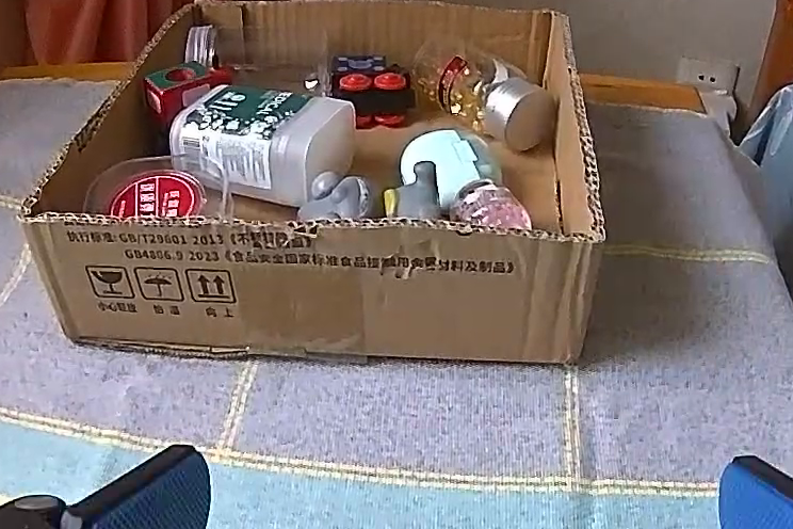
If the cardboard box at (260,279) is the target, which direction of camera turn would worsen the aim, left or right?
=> right
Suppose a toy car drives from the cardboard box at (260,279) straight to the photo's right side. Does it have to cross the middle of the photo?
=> yes
